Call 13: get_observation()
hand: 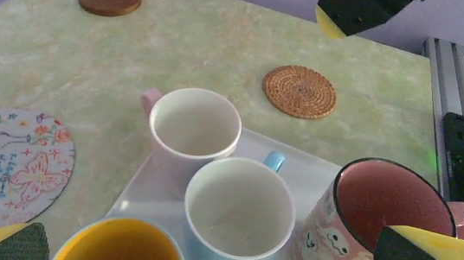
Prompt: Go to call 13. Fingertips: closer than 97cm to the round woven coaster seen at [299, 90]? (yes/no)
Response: Yes

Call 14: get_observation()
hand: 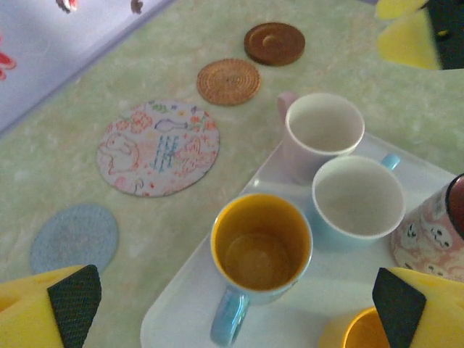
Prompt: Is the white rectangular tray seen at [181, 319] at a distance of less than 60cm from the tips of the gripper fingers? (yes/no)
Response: Yes

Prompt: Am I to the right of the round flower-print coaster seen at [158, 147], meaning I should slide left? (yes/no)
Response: Yes

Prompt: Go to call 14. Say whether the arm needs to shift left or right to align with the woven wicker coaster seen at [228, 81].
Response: From what I can see, left.

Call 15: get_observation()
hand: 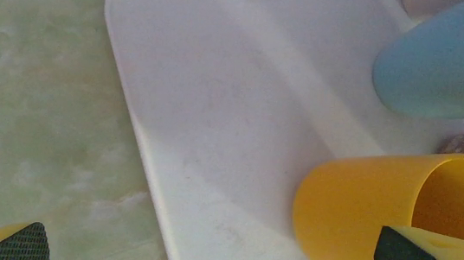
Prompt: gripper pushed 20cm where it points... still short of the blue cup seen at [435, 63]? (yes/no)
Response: No

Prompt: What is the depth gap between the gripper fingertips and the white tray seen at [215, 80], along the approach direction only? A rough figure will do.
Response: Roughly 15cm ahead of the tips.

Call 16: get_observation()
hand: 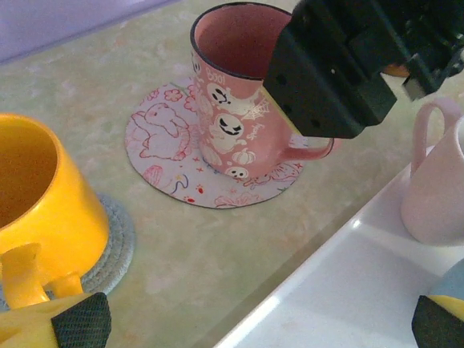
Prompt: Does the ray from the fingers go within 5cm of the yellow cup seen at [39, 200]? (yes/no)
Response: No

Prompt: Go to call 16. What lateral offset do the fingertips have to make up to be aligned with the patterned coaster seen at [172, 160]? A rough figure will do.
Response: That's 8cm left.

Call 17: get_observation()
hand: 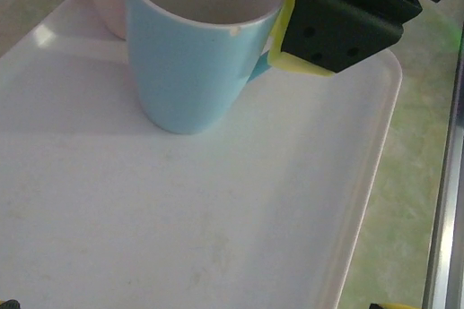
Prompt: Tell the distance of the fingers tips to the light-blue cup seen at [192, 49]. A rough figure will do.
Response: 12cm away.

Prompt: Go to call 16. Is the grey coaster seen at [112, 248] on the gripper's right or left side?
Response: The answer is left.

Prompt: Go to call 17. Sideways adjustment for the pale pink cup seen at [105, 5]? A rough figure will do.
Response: Roughly 7cm left.

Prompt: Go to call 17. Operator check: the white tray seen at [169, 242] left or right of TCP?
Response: That's left.

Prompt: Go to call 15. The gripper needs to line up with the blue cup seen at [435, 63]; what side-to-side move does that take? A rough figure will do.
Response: 15cm right to line up with the blue cup seen at [435, 63].

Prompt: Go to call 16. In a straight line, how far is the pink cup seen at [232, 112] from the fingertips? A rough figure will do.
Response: 15cm in a straight line.

